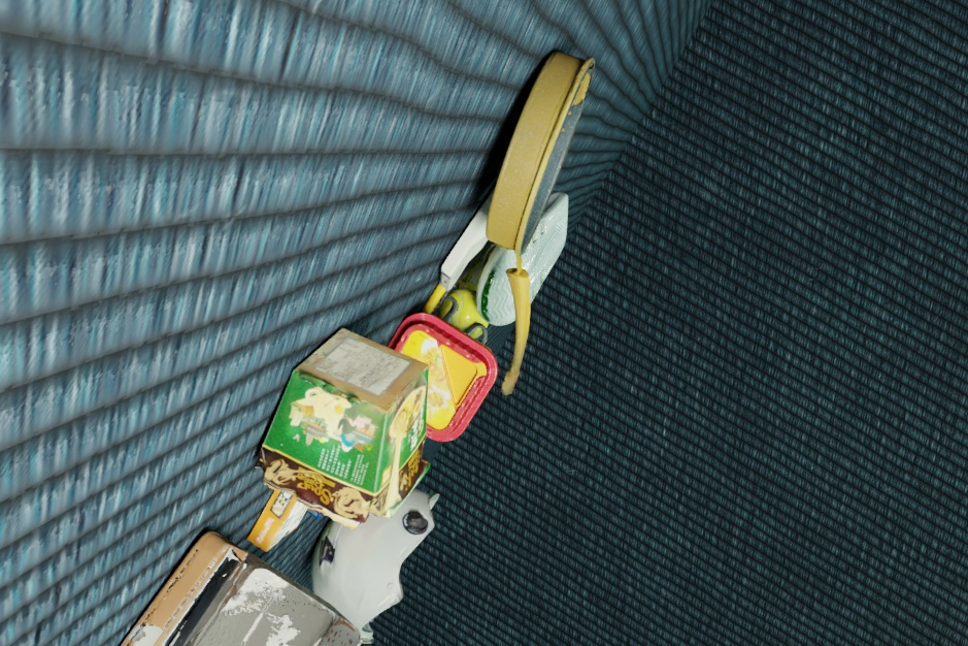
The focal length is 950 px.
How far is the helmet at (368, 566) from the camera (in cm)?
145.6
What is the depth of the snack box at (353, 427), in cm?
72.9
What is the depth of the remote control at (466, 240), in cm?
103.2
